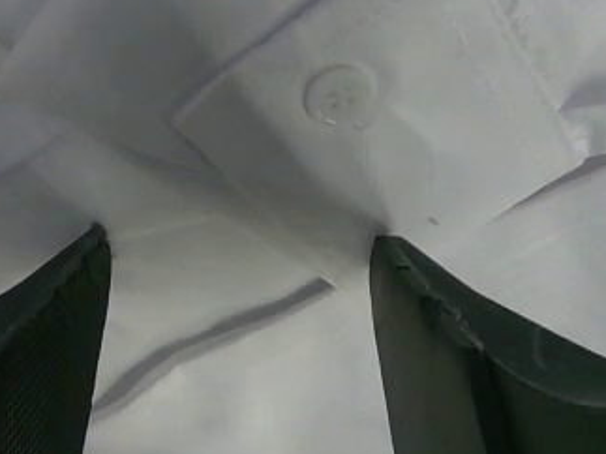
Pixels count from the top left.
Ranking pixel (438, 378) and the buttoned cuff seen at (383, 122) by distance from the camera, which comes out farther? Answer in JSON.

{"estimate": "buttoned cuff seen at (383, 122)"}

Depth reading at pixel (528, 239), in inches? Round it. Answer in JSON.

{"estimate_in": 6}

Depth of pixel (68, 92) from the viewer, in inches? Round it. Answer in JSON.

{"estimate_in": 5}

